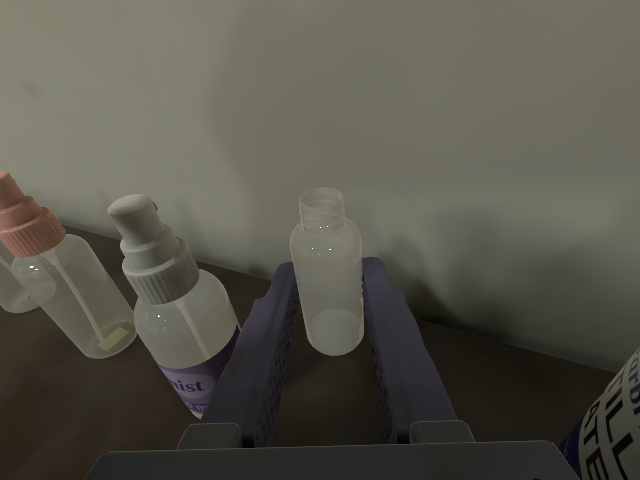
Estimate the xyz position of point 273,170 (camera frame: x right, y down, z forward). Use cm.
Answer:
(-2.8, -4.1, 18.9)

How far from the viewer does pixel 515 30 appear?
0.357ft

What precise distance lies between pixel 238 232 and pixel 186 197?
4.8cm

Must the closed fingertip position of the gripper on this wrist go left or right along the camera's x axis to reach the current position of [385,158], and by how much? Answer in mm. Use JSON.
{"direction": "right", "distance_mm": 27}

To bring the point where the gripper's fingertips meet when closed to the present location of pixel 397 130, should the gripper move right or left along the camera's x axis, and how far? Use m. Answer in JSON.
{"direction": "right", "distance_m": 0.030}

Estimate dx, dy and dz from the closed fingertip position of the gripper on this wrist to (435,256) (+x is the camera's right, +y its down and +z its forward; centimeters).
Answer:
(5.8, -0.9, 0.9)

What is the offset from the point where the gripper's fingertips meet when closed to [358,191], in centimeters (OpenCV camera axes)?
(1.5, -4.4, 0.5)

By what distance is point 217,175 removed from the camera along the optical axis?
21.2 centimetres

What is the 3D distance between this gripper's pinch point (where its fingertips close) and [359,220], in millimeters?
38

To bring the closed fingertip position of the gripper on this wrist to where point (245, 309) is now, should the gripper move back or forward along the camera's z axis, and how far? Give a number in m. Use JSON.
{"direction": "forward", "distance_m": 0.049}

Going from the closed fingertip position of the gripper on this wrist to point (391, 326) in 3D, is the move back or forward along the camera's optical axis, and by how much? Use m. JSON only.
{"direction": "back", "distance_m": 0.063}

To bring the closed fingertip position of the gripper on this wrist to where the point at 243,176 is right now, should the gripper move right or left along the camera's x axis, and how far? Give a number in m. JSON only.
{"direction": "left", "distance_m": 0.054}

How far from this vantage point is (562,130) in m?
0.119

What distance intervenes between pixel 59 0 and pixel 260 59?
135 millimetres

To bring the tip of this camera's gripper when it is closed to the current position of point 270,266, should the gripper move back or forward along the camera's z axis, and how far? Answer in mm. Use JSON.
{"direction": "forward", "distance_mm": 78}

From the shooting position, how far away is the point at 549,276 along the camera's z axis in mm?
155

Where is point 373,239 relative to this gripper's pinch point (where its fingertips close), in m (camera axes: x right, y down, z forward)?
(0.026, -0.018, 0.020)

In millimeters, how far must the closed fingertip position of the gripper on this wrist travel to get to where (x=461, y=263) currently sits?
71

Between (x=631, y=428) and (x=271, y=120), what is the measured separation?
0.561 ft

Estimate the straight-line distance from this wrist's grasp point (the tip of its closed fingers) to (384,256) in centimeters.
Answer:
4.2
